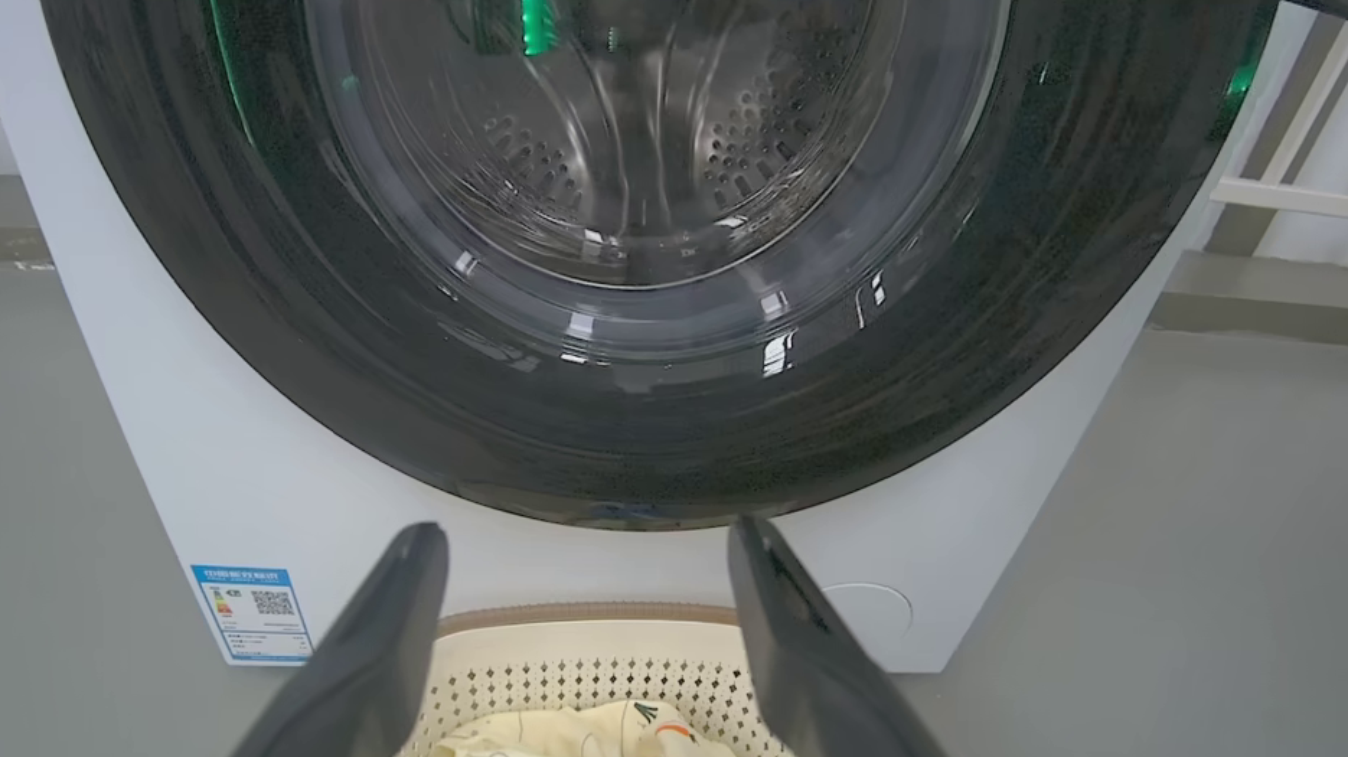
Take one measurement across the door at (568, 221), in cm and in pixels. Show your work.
Actual size: about 44.7 cm
Edge pixels: (134, 221), (1178, 221)
Size in the image = 1178 - 134 = 1044 px
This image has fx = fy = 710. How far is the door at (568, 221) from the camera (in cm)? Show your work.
Distance from the camera = focal length * actual size / size in the image = 710 * 44.7 / 1044 = 30.4 cm
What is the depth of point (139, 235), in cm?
33.3
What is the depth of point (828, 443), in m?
0.372
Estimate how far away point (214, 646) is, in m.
0.566
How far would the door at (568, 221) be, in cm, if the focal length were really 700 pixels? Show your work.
Distance from the camera = focal length * actual size / size in the image = 700 * 44.7 / 1044 = 30.0 cm
